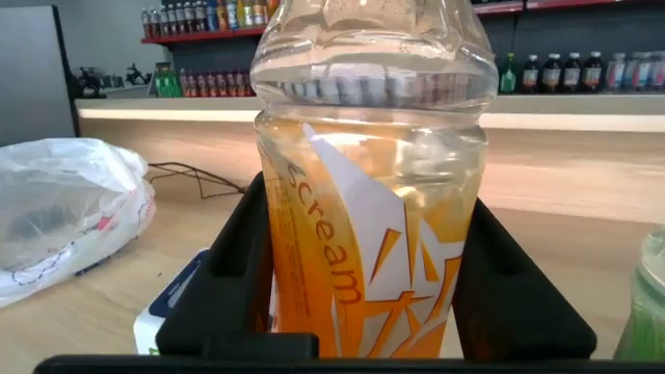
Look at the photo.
Question: How far do you reckon point x=658, y=122 is from point x=79, y=143?
(a) 114 inches
(b) 33 inches
(c) 61 inches
(d) 214 inches
Answer: b

Question: distance point x=276, y=163 and point x=59, y=176
(a) 27 inches
(b) 15 inches
Answer: a

Question: What depth does the camera see point x=658, y=122 at?
(a) 24 inches
(b) 14 inches
Answer: b

Question: Taking depth into account, what's the distance between point x=109, y=123 and point x=654, y=45?
(a) 145 inches
(b) 82 inches
(c) 256 inches
Answer: b

Question: What is the distance between the camera and point x=293, y=285?
(a) 4 inches
(b) 5 inches
Answer: a

Question: Point x=276, y=163 is how far from the camera?
(a) 7 inches
(b) 3 inches
Answer: b

Question: Point x=59, y=176 — depth?
(a) 47 inches
(b) 23 inches
(c) 12 inches
(d) 6 inches
Answer: b

